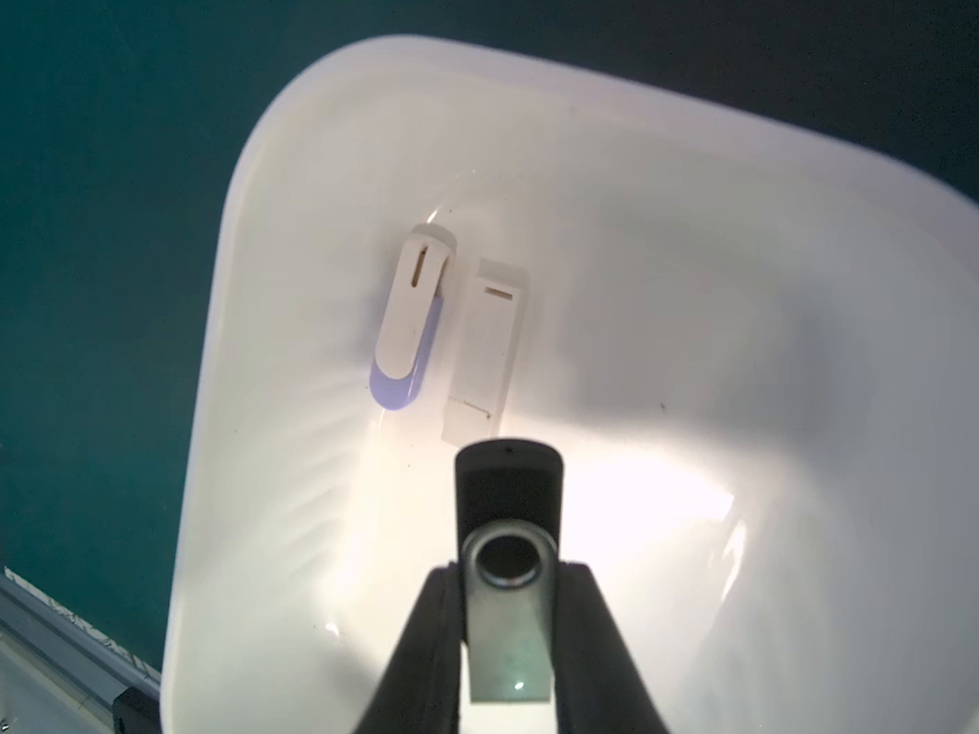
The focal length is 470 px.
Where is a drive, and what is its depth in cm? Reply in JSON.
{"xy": [507, 502], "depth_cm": 8.4}
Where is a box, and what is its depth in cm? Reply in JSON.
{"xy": [797, 299], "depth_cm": 12.2}
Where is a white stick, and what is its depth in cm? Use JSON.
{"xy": [490, 336], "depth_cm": 15.4}
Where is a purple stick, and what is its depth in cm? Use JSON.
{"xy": [410, 322], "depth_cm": 15.8}
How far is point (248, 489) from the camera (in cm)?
14.6
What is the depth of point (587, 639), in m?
0.071
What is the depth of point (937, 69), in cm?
10.8
